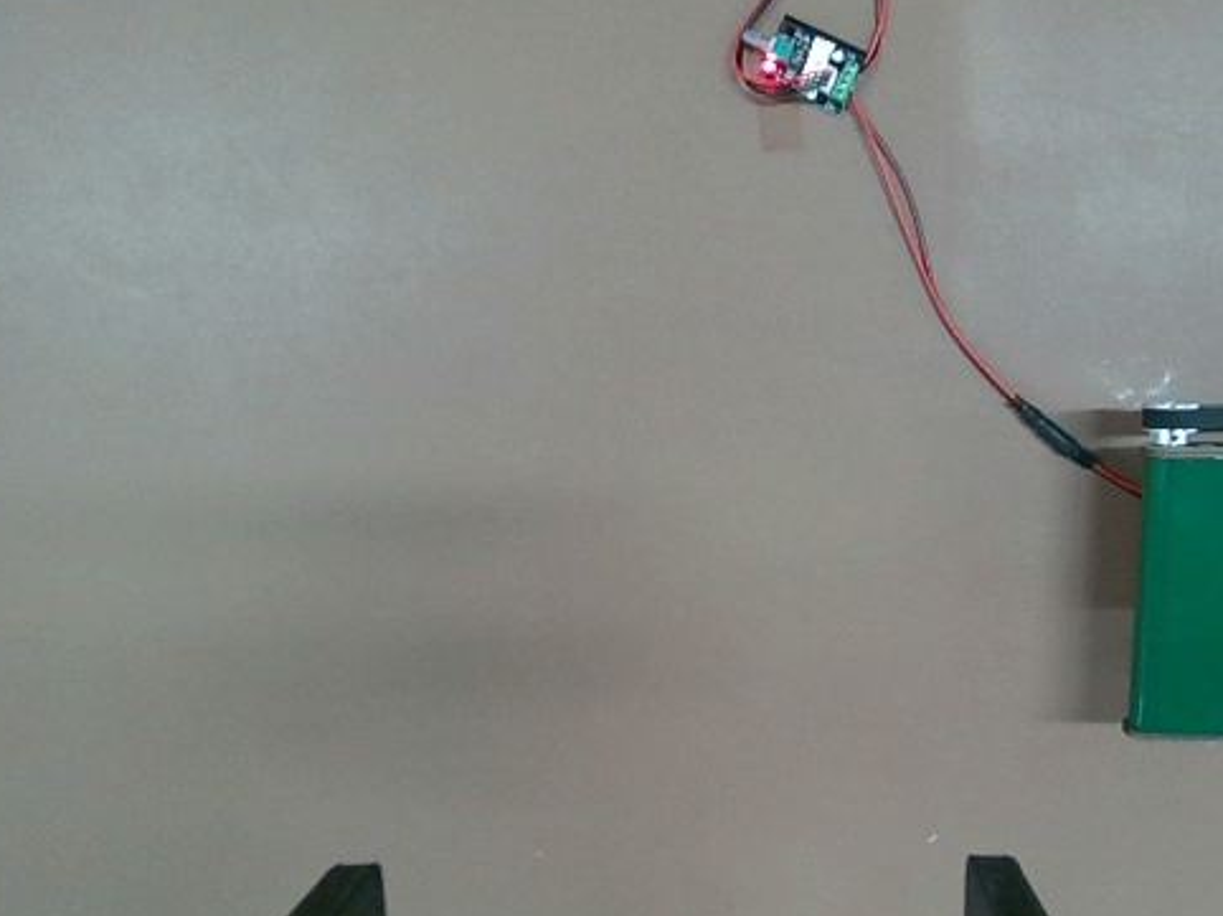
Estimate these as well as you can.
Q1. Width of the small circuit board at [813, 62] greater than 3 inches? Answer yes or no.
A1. no

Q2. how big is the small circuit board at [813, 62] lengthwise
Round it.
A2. 2 inches

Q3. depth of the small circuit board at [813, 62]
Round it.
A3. 21 inches

